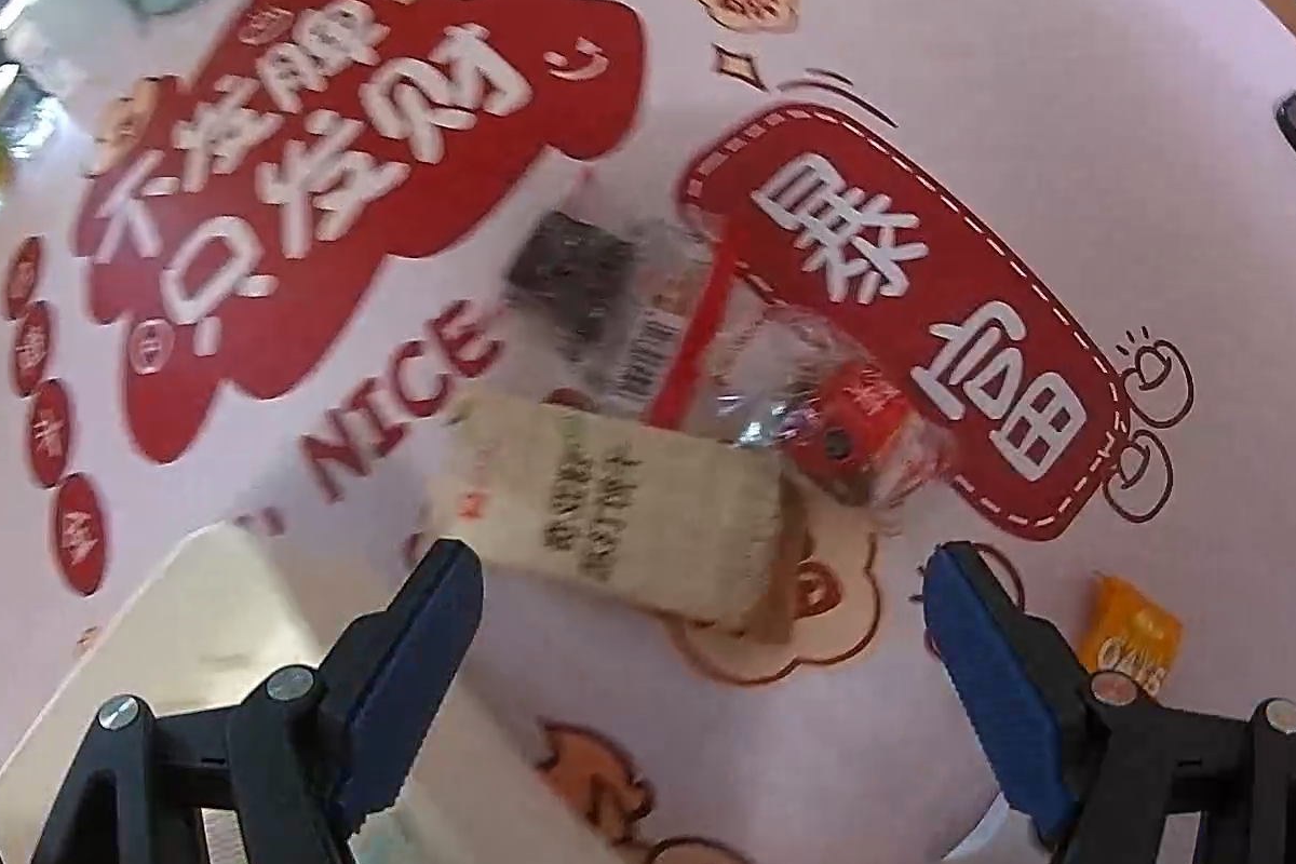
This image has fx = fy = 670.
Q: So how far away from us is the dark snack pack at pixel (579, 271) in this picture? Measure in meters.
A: Approx. 0.236 meters.
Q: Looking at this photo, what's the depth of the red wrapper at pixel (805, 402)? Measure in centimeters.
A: Approx. 20.7 centimeters.
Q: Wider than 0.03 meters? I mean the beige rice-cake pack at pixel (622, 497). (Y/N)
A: Y.
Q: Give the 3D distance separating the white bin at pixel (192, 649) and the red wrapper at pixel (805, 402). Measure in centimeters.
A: Approx. 22.8 centimeters.
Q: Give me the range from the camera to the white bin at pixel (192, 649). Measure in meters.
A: Approx. 0.166 meters.
